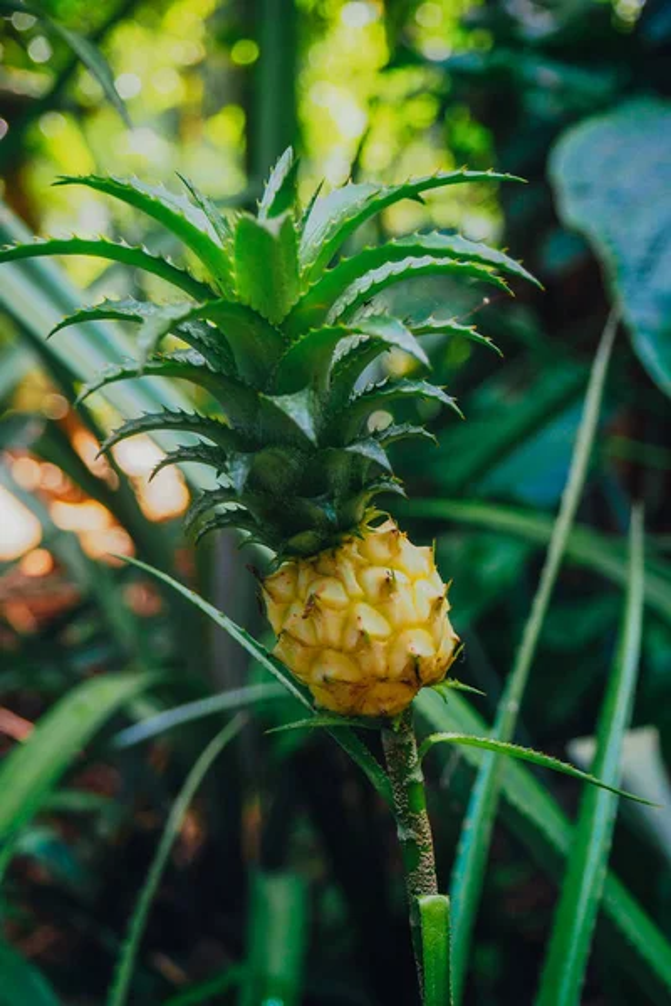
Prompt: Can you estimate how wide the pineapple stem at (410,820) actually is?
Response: 1cm

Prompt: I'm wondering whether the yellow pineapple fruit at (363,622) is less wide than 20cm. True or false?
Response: True

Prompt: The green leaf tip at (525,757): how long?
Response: 8cm

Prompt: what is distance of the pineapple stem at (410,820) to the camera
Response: 44cm

